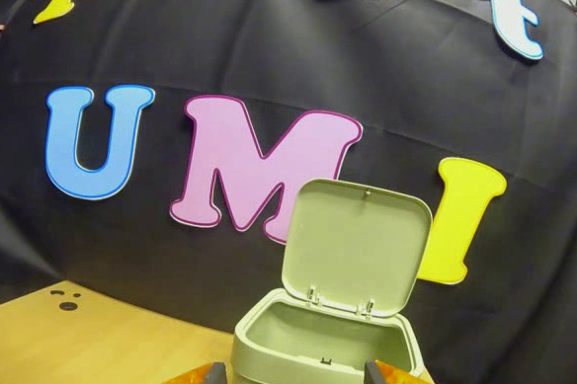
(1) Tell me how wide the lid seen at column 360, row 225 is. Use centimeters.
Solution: 19.1 centimeters
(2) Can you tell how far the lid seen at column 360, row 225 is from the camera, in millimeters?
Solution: 422 millimeters
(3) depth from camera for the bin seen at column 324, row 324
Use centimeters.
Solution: 46.7 centimeters
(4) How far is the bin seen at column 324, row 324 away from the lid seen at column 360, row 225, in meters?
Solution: 0.181 meters
